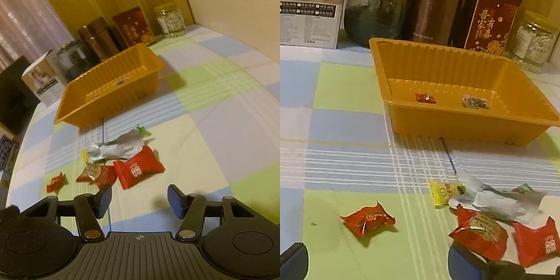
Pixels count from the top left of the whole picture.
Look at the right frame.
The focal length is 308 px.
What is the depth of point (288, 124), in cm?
37.1
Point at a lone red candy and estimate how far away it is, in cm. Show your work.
Position in the image: (368, 220)
Endpoints: (348, 229), (387, 213)
Span in pixels = √((387 − 348)² + (229 − 213)²) = 42 px
Real span ≈ 3.8 cm
Distance = focal length × real span / span in pixels = 308 × 3.8 / 42 = 27.9 cm
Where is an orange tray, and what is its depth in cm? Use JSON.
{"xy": [469, 127], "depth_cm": 38.0}
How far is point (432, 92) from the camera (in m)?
0.490
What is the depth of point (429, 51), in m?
0.482
